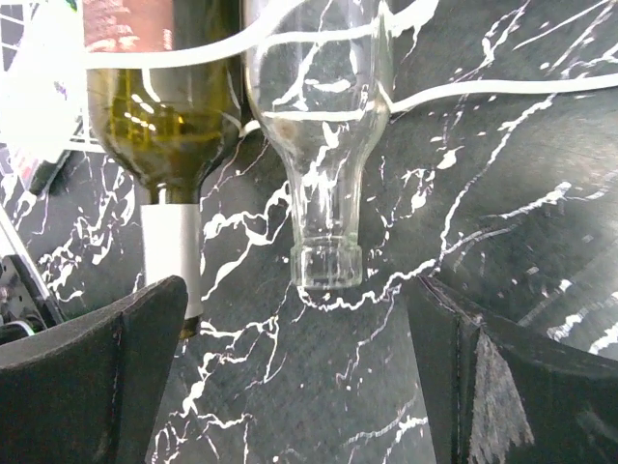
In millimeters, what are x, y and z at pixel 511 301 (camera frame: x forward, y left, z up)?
(172, -85, -29)

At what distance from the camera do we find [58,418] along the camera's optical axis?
7.6 centimetres

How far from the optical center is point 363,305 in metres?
0.21

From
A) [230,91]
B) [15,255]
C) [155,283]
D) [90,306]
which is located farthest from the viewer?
[15,255]

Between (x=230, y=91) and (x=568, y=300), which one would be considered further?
(x=230, y=91)

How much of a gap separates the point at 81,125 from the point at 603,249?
1.135 feet

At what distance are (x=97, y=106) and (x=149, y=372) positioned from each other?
13.3cm

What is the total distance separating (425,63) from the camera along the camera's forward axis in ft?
0.62

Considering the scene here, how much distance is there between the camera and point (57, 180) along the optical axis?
36.5cm

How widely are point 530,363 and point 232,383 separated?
22.4 cm

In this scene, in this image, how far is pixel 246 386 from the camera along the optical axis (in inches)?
10.06

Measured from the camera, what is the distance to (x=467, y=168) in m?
0.18

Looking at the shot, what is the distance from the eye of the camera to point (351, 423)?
0.710ft

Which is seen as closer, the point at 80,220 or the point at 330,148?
the point at 330,148

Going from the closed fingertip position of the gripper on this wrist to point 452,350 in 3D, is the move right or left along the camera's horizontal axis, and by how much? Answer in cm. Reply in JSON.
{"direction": "right", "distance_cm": 4.0}

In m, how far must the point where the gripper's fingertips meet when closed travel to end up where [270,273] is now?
0.09

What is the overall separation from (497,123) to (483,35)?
0.04 meters

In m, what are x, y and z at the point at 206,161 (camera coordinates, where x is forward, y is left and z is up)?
(0.206, 0.050, 0.034)

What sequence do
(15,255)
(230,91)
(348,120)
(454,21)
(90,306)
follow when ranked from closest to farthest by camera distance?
(348,120), (454,21), (230,91), (90,306), (15,255)

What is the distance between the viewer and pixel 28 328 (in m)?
0.37

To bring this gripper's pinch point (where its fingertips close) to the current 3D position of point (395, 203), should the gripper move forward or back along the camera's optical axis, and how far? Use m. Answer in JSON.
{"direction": "forward", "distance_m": 0.049}

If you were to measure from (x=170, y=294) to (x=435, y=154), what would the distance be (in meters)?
0.13

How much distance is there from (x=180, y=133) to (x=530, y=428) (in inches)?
6.98

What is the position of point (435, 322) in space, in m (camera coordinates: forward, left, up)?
(0.118, -0.036, -0.026)

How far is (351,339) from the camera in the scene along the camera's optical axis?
0.704ft

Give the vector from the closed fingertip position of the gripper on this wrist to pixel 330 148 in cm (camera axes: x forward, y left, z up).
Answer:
(1.3, -1.3, 5.1)
